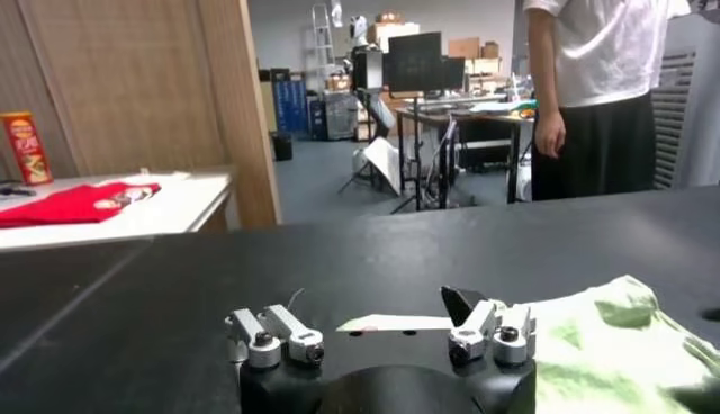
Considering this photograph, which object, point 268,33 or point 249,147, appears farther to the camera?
point 268,33

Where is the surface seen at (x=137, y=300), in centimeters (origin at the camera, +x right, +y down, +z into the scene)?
(-26.5, 10.9, 43.6)

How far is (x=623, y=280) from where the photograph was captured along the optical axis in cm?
29.9

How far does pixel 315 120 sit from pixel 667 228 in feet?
22.661

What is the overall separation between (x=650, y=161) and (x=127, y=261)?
1.419m

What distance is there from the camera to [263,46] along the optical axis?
7.191m

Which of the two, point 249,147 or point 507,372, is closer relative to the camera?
point 507,372

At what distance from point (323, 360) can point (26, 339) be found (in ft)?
1.341

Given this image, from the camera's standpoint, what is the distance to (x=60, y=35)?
113.0 centimetres

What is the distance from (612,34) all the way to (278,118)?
7384mm

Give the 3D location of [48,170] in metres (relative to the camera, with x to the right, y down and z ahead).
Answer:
(-0.954, -0.117, 1.120)

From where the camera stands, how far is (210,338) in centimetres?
36.5

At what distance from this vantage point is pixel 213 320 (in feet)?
1.290

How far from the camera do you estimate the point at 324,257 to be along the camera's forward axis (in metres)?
0.515

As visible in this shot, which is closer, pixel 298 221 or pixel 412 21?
pixel 298 221

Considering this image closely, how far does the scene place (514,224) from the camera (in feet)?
1.872

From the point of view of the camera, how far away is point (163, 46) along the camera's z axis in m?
1.239

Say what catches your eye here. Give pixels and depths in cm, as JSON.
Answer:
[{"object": "shirt", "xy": [608, 350], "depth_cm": 25.4}]
